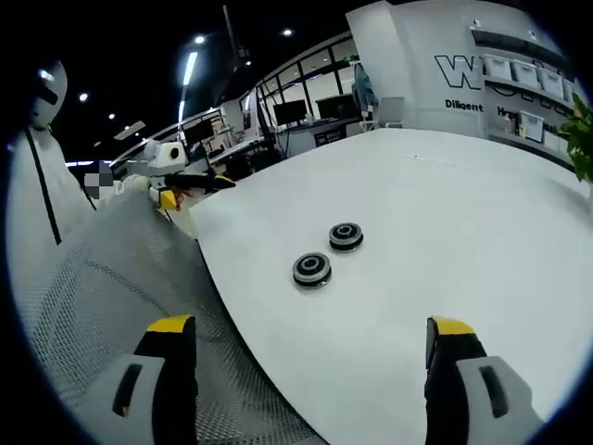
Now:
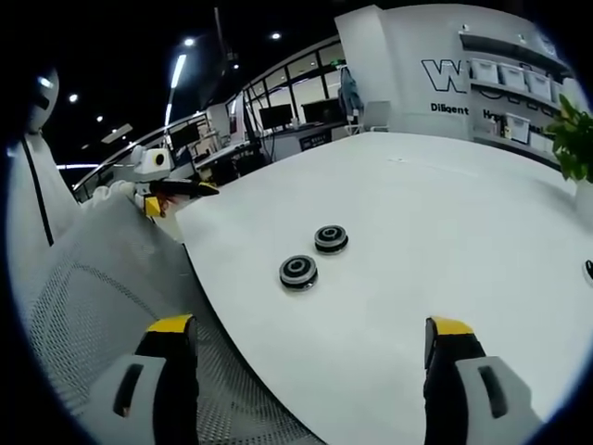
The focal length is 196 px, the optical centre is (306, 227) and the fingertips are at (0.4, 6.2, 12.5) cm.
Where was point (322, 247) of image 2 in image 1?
[337, 245]
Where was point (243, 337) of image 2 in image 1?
[253, 335]
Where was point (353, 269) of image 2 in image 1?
[366, 267]
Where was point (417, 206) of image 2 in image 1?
[432, 204]
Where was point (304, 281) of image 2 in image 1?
[317, 279]
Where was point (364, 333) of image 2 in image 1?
[375, 333]
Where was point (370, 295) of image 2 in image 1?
[382, 294]
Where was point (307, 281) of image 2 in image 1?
[320, 279]
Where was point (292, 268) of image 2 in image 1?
[305, 266]
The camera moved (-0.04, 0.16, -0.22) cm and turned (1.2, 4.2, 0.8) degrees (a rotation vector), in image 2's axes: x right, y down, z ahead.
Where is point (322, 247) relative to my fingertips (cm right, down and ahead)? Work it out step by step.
In image 1: (337, 245)
Lens distortion: small
With the camera's turn undone = (337, 245) rotated by (-1.2, -4.2, -0.8) degrees = (323, 249)
Parallax in y = 249 - 247 = 2 px, too small to triangulate
Estimated depth ≈ 24.4 cm
Right of the camera = (x - centre x) * depth / focal length = (322 - 306) * 24.4 / 196 = 2.0 cm
Down from the camera = (y - centre y) * depth / focal length = (247 - 227) * 24.4 / 196 = 2.5 cm
Offset = (right, down, depth) - fingertips = (2.0, 2.5, 24.4) - (0.4, 6.2, 12.5) = (1.6, -3.7, 11.9) cm
Would closing now pinch that exact spot? no
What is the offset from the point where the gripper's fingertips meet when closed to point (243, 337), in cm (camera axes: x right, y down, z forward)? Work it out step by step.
In image 1: (253, 335)
Lens distortion: too large to triangulate
Estimated depth ≈ 16.6 cm
Right of the camera ≈ -6.4 cm
Down from the camera ≈ 11.0 cm
Offset = (right, down, depth) - fingertips = (-6.4, 11.0, 16.6) - (0.4, 6.2, 12.5) = (-6.8, 4.8, 4.1) cm
Would closing now pinch that exact spot? no
